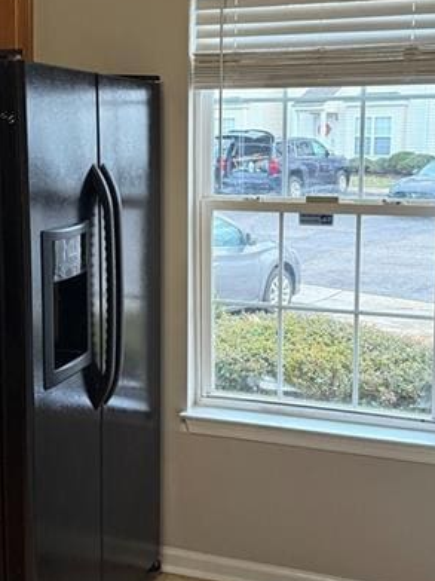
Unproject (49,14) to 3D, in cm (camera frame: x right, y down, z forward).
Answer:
(-58, -95, 270)

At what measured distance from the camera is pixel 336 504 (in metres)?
2.69

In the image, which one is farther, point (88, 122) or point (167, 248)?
point (167, 248)

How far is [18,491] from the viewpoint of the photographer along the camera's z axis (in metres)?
1.95

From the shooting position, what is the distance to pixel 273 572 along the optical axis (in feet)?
9.16

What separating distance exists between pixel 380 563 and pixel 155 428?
2.82 ft

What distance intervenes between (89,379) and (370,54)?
128 centimetres

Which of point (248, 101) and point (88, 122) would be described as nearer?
point (88, 122)

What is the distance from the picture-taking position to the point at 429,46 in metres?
2.36

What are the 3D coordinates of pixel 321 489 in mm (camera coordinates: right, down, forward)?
(343, 654, 2698)

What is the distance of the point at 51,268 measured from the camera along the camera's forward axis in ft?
6.41

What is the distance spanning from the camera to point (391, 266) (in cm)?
258

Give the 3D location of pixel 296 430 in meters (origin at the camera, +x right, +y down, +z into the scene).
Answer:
(0.26, 0.45, 2.66)

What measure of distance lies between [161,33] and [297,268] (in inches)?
35.4

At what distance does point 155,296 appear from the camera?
2.68m

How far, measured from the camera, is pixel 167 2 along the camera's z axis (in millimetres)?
2583

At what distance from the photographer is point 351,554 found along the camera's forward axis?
2.71 metres

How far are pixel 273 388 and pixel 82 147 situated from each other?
1145 mm

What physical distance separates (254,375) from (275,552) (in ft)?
1.96

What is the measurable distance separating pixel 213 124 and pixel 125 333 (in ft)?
2.55

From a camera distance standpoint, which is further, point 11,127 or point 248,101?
point 248,101
